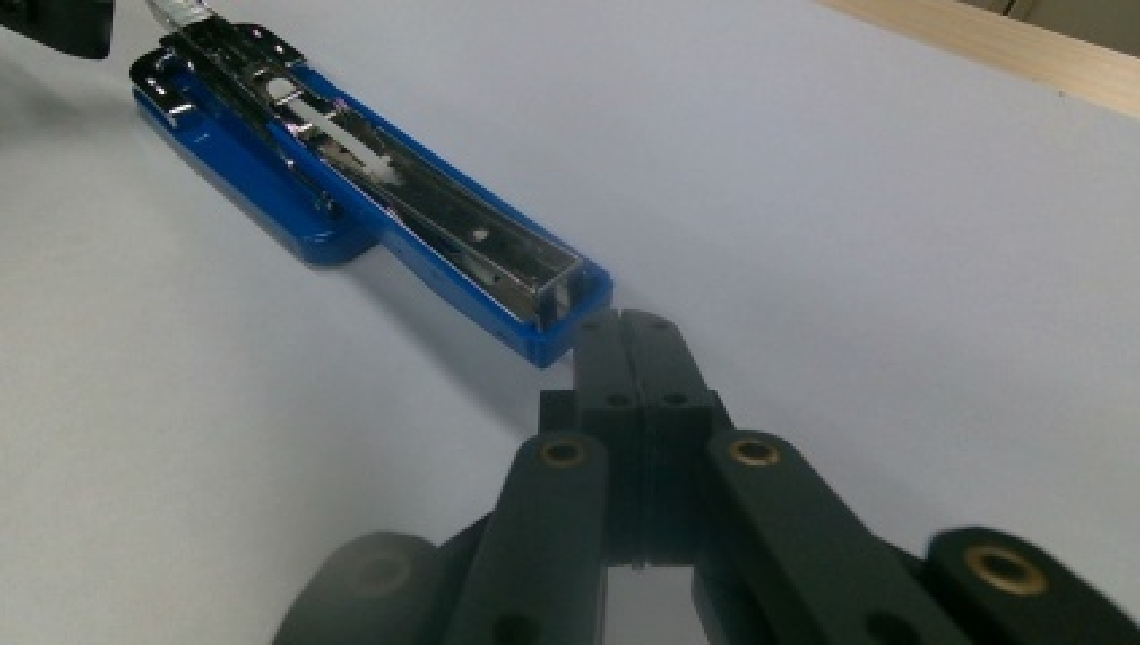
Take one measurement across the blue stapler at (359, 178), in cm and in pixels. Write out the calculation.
Physical span ≈ 4.7 cm
Edge pixels: (302, 259), (394, 130)
Apparent span = √((394 - 302)² + (259 - 130)²) = 158 px
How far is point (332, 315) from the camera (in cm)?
16.4
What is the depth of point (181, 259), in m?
0.178
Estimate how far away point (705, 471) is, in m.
0.070
